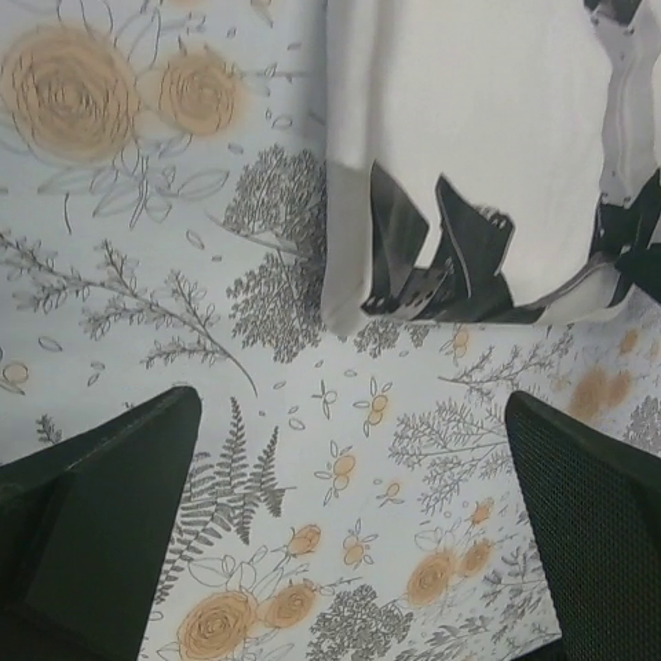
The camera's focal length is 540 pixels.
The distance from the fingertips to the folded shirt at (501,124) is 14 centimeters.
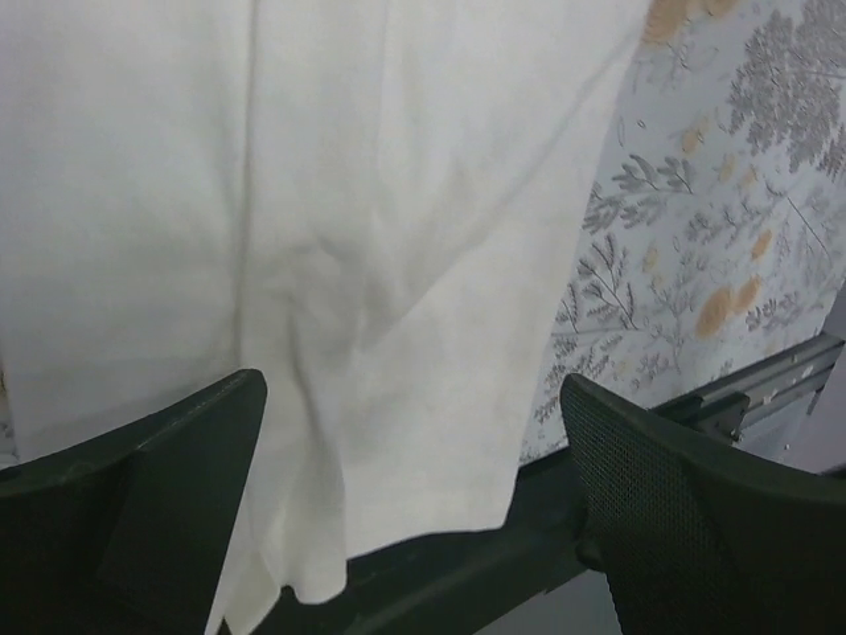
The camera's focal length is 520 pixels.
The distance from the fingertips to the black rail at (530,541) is 23 centimeters.
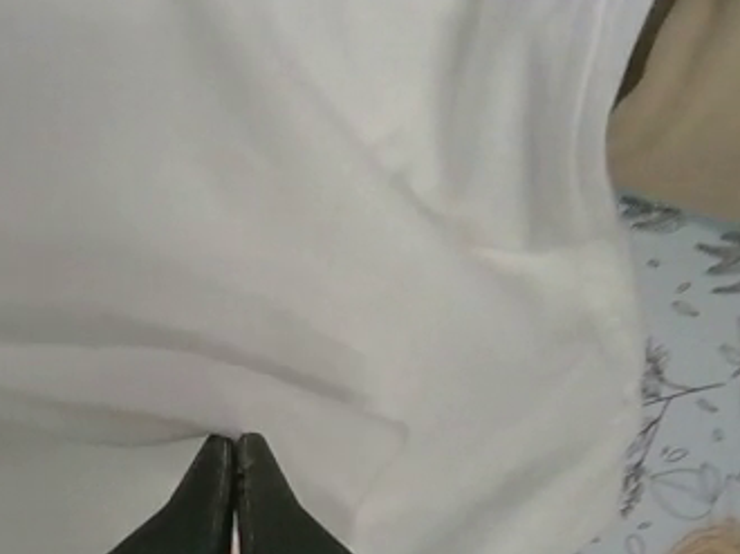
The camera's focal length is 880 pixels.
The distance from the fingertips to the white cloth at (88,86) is 8 centimeters.
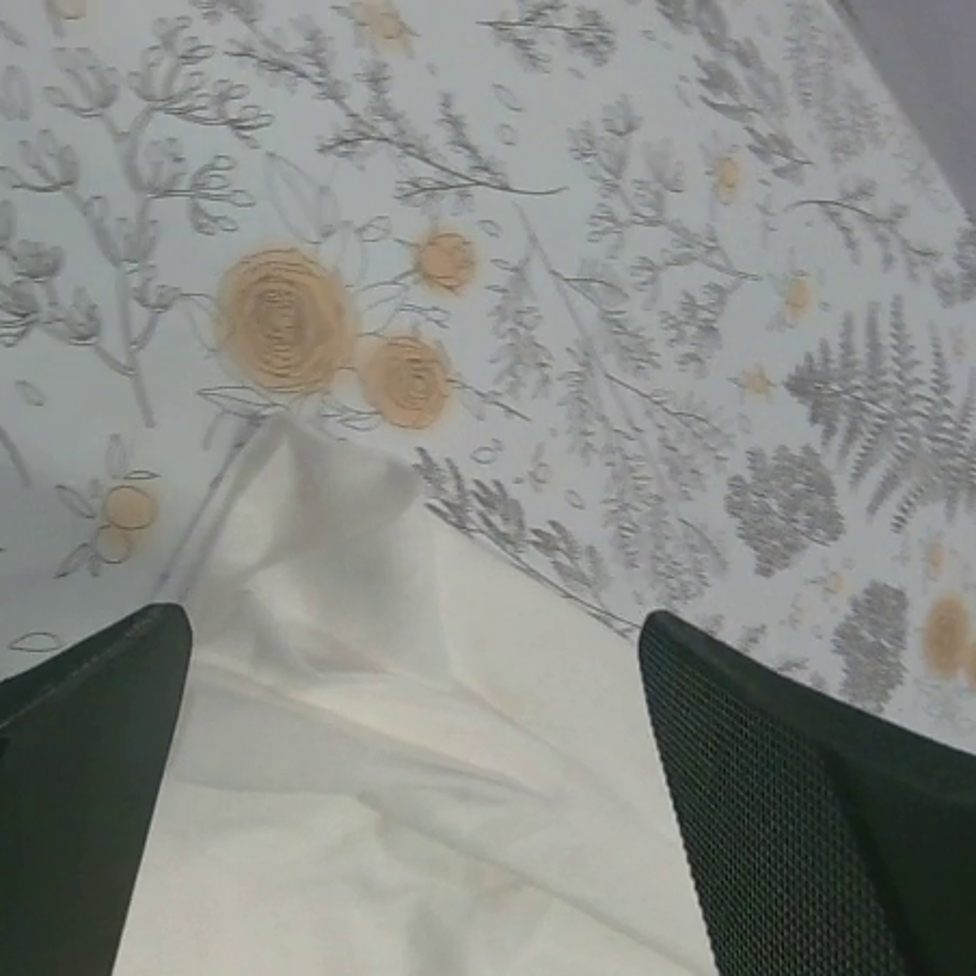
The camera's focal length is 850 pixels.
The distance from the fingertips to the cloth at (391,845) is 13 centimeters.
